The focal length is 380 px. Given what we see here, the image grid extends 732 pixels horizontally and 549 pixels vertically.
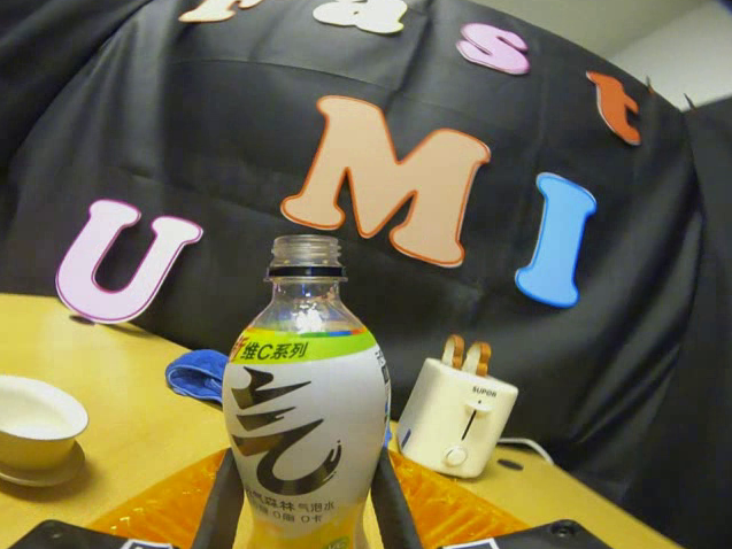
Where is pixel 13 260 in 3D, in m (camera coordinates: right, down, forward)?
(-0.822, -0.057, 0.567)

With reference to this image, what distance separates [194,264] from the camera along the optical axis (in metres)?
0.70

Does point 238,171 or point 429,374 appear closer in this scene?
point 429,374

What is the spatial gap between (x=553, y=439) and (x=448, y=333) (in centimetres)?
37.1

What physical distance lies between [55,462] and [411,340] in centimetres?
62.2

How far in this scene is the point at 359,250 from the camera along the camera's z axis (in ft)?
2.29

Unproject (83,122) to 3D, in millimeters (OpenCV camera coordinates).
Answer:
(-696, -466, 656)

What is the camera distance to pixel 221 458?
0.373 ft

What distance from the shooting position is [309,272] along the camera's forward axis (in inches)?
4.64

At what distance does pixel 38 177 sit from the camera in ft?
2.01

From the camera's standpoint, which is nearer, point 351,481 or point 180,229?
point 351,481

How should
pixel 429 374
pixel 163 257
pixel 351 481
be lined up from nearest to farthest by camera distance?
pixel 351 481 < pixel 429 374 < pixel 163 257

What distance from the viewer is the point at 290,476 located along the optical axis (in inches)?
3.73

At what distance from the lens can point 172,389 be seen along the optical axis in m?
0.44

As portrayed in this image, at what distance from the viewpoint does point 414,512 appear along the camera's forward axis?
0.284ft

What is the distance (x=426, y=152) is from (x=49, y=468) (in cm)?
80.1

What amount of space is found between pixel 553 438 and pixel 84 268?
43.31 inches
